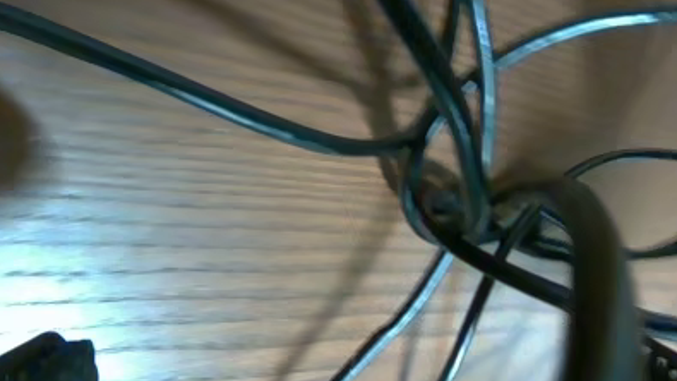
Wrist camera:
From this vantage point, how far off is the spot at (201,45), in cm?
12.8

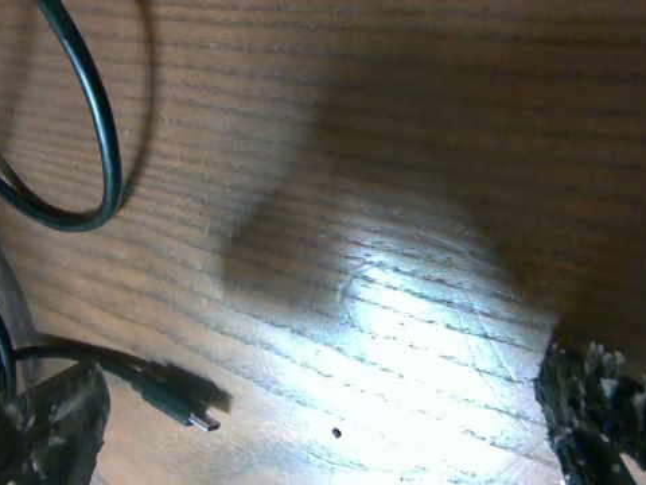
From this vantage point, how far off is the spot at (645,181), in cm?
8.0

